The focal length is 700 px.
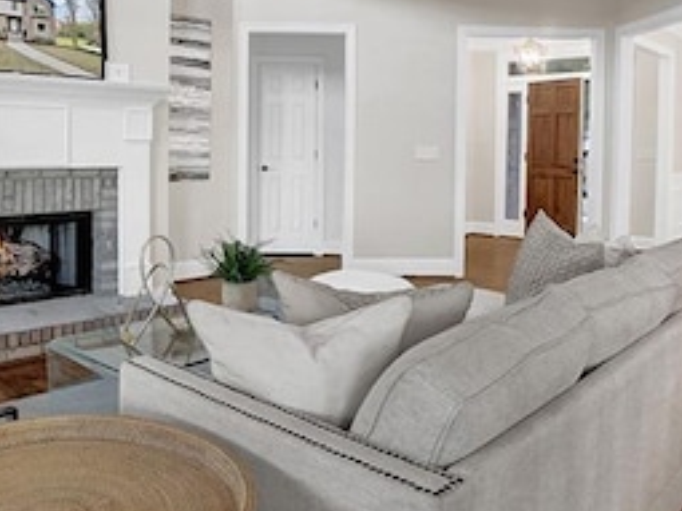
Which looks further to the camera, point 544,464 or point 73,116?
point 73,116

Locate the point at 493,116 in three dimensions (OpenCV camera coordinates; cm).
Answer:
(188, -181, 895)

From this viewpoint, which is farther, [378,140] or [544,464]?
[378,140]

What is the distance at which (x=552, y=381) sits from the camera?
145 centimetres

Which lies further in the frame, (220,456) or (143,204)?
(143,204)

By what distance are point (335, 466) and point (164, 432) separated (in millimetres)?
341

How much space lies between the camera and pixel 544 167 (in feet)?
27.8

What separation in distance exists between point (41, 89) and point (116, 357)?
7.06 ft

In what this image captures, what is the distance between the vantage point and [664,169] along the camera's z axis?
7435 millimetres

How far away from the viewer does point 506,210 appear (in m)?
9.07

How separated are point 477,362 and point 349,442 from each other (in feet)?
0.87

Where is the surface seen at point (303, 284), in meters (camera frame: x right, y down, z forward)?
(-0.10, 0.06, 1.71)

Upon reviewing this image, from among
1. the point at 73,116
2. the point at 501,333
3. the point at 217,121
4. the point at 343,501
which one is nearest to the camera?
the point at 343,501

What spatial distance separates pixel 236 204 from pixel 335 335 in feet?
15.2

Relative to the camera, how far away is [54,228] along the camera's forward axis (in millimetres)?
4582

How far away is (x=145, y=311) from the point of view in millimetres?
3981

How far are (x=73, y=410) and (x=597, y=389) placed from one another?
6.21ft

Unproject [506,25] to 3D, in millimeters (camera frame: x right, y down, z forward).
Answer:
(1424, -2042, 6096)

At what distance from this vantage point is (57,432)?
52.4 inches

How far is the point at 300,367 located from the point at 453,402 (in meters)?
0.30

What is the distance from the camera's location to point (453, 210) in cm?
630

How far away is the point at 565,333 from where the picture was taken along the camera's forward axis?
152 cm

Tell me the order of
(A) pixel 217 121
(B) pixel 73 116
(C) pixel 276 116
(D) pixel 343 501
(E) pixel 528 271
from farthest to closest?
(C) pixel 276 116, (A) pixel 217 121, (B) pixel 73 116, (E) pixel 528 271, (D) pixel 343 501
